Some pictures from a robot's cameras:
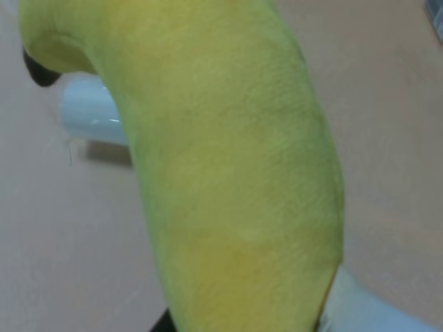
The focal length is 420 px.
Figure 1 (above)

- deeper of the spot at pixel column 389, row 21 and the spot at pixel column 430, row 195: spot at pixel column 389, row 21
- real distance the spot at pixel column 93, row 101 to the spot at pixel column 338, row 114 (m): 0.181
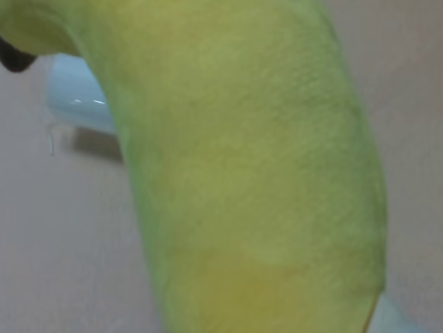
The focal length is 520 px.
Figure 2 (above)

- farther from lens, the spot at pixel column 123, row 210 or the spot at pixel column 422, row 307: spot at pixel column 123, row 210
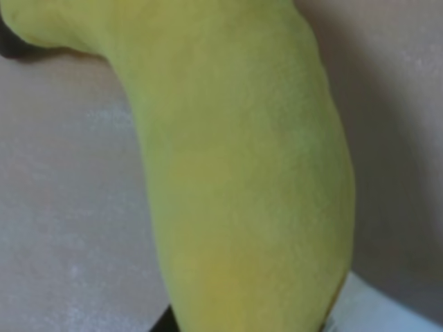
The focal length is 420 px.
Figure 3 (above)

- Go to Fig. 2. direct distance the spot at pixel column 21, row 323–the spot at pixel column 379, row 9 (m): 0.301
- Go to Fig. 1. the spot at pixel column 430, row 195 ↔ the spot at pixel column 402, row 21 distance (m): 0.141
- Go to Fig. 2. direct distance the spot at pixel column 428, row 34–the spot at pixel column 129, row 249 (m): 0.233
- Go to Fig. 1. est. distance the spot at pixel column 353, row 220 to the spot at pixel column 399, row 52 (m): 0.137
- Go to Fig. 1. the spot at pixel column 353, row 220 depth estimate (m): 0.293
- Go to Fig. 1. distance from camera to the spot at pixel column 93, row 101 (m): 0.300
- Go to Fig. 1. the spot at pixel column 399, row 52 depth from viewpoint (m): 0.327
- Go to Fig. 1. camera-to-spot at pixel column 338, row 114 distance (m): 0.320
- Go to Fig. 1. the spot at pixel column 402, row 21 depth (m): 0.335
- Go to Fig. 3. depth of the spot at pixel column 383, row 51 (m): 0.161
